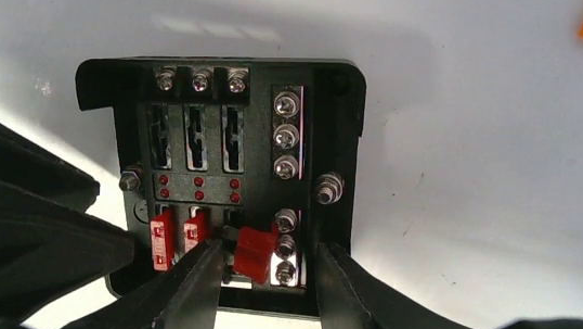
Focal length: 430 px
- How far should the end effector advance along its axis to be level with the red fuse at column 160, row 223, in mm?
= 6
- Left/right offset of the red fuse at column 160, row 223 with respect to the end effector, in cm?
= left by 3.4
